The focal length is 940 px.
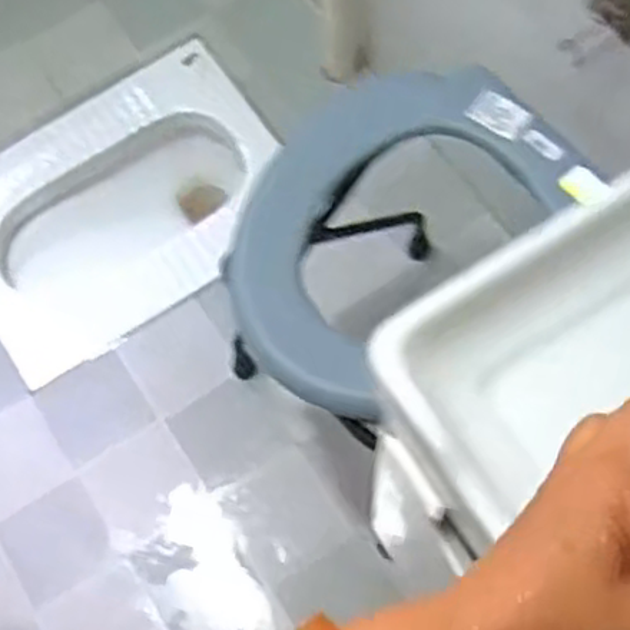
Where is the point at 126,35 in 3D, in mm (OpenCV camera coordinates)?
(-348, -507, 1770)

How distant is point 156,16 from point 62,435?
2.703 ft

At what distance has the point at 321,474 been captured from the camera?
1423 mm

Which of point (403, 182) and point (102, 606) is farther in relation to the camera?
point (403, 182)

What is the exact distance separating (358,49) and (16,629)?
3.555 ft

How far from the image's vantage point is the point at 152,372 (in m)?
1.45

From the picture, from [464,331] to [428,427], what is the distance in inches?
2.66

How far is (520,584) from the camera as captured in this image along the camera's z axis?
317 millimetres

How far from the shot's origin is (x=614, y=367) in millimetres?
651

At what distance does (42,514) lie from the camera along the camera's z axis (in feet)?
4.55

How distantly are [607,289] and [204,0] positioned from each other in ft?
4.48

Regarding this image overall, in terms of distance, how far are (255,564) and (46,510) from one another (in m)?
0.33

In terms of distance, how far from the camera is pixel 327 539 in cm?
139.2

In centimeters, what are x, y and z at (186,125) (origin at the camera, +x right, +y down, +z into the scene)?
(-23.3, -33.5, 172.3)

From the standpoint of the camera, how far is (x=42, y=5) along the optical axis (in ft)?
5.88

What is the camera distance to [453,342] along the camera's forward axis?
1.943 feet

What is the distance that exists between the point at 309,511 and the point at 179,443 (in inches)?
8.83

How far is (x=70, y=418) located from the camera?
144.7 cm

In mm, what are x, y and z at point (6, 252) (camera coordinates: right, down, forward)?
(-536, -107, 1614)
